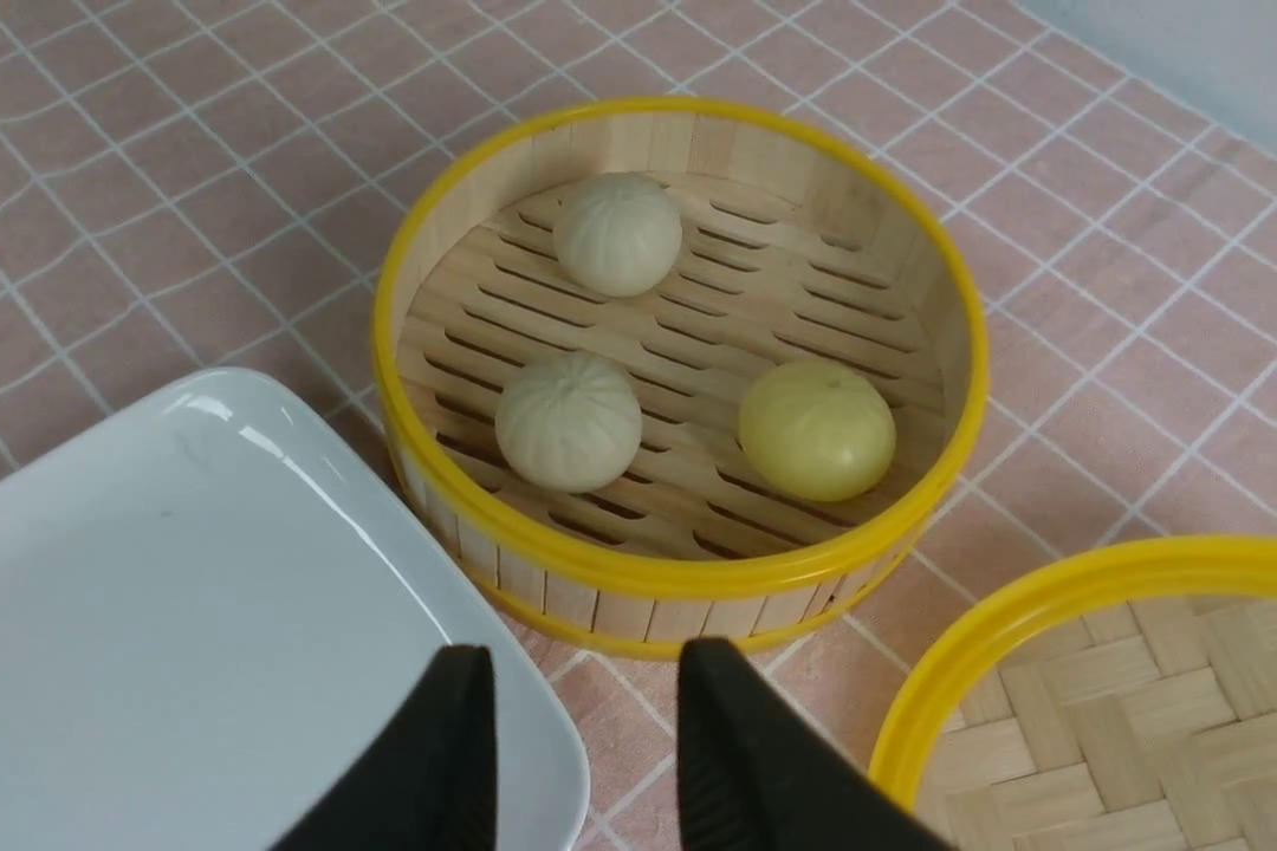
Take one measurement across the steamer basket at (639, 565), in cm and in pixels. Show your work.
Real size ≈ 21.6 cm
Edges: (384, 405), (984, 344)
Size in the image = √((984 - 384)² + (405 - 344)²) = 603 px
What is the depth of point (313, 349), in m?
0.466
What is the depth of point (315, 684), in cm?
37.8
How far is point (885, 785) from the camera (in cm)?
35.6
